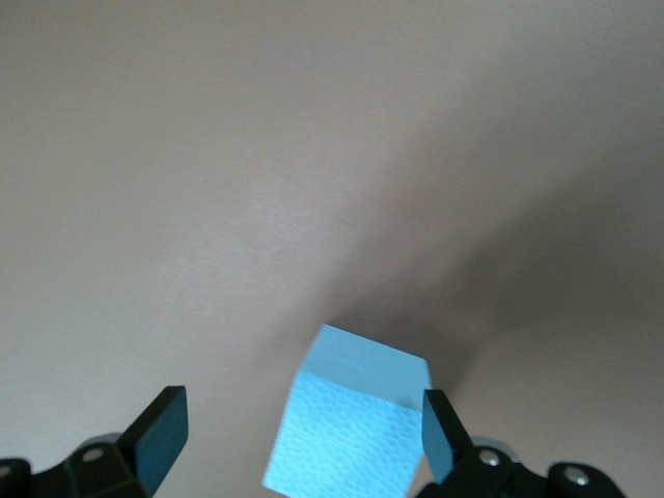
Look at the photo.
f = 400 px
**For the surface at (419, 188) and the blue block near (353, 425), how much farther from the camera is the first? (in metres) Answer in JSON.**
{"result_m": 0.050}

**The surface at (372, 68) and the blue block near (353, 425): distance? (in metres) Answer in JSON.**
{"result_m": 0.171}

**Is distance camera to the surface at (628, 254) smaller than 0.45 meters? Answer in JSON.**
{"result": true}

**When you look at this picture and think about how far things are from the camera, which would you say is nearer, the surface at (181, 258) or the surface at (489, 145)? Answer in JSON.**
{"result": "surface at (489, 145)"}

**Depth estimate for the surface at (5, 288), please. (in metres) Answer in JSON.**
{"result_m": 0.255}

